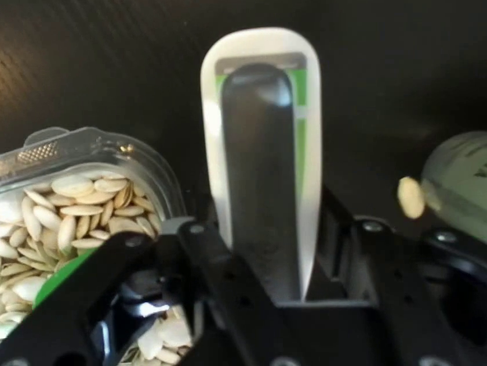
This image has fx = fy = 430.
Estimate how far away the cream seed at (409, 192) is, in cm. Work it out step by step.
Physical size ~ 2.3 cm
Edges: (405, 176), (417, 218)
Size in the image = sqrt((417 - 405)**2 + (218 - 176)**2) = 44 px
Distance from the camera = focal length * physical size / size in the image = 430 * 2.3 / 44 = 22.5 cm
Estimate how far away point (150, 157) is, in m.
0.222
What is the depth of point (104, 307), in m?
0.095
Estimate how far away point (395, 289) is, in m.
0.091
